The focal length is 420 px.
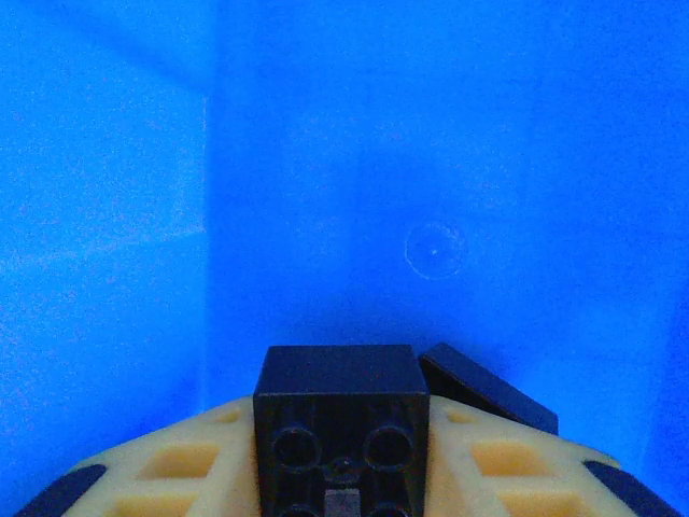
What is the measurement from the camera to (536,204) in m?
0.108

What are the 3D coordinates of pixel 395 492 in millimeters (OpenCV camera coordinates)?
(10, 41, 74)

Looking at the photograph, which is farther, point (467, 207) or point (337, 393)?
point (467, 207)

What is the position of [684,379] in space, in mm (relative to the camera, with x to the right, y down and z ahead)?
(87, 30, 105)

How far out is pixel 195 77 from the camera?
0.101m

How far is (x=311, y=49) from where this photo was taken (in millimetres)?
106

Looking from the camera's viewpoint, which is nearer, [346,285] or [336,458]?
[336,458]

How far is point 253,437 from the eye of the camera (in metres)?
0.073

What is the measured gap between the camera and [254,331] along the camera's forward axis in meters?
0.120

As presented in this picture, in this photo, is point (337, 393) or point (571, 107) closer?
point (337, 393)

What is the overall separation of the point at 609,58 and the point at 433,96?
0.042 meters

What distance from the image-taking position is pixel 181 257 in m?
0.104

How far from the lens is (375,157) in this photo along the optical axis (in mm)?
110

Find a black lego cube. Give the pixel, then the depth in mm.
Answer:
[340,377], 79 mm

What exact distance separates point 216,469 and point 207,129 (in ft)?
0.270

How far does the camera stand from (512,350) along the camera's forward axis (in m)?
0.114

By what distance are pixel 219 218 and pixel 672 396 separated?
12.8cm

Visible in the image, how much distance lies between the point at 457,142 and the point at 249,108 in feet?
0.177
